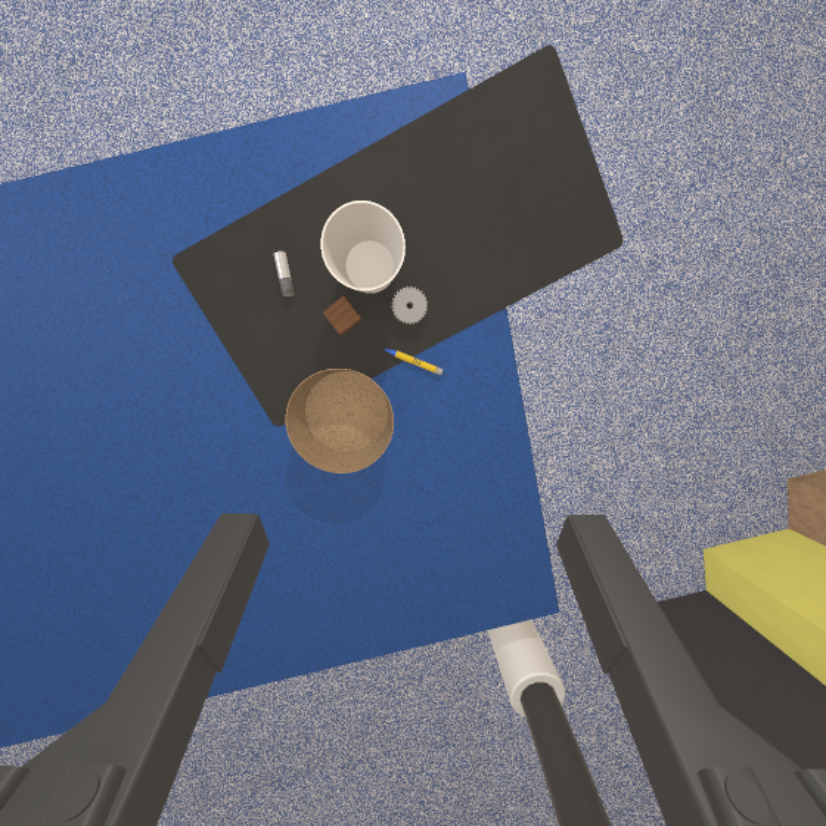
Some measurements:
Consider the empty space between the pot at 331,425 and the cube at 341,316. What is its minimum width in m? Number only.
0.042

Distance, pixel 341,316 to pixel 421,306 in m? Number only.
0.098

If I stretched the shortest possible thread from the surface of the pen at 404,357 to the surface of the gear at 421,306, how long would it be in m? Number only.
0.035

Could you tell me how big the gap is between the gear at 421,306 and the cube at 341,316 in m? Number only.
0.040

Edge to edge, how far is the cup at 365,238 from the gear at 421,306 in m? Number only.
0.013

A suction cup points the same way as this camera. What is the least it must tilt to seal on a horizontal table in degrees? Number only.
12

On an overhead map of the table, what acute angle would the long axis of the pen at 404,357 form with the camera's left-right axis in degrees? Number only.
22

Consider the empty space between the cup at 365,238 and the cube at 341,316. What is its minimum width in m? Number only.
0.014

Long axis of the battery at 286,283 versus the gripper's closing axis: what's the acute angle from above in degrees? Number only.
81

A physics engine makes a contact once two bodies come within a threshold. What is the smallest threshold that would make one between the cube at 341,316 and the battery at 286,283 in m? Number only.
0.045

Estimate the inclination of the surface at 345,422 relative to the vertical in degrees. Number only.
90

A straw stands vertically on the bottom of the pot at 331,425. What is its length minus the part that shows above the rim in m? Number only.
0.059

